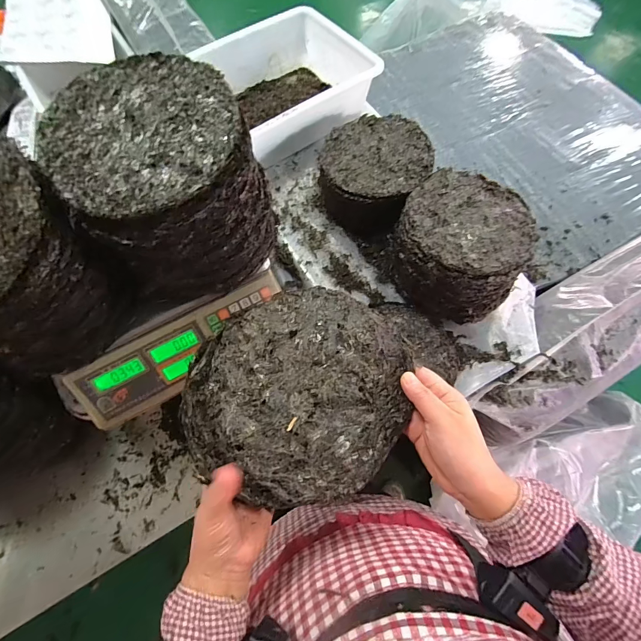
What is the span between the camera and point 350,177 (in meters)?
0.588

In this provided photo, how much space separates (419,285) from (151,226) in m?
0.377

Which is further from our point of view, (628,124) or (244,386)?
(628,124)

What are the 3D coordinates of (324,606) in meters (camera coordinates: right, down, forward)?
(0.004, 0.276, 0.331)

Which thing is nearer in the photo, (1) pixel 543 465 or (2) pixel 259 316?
(2) pixel 259 316

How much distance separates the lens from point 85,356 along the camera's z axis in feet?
1.448

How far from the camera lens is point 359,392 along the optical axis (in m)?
0.342

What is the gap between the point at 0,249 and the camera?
31.1 centimetres

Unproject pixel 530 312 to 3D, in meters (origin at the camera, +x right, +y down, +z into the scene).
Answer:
(0.369, -0.014, 0.604)

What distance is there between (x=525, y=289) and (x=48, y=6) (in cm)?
141.1

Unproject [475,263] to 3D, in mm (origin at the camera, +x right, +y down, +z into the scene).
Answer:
(219, -80, 487)

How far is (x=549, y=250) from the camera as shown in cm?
73.6

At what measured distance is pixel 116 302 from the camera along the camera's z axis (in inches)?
17.46

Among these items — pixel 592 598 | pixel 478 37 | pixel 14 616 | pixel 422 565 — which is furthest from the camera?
pixel 478 37

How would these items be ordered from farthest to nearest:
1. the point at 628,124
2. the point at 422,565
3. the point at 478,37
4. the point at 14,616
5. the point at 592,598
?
the point at 478,37 > the point at 628,124 > the point at 14,616 > the point at 422,565 > the point at 592,598

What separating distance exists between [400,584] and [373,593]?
27mm

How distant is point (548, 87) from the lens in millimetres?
926

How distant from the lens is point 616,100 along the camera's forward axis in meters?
0.913

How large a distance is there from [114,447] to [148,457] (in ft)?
0.220

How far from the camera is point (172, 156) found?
1.127 feet

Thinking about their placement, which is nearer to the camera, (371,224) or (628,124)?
(371,224)

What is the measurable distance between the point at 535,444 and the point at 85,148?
114.4 cm

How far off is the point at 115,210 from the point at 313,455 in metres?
0.298
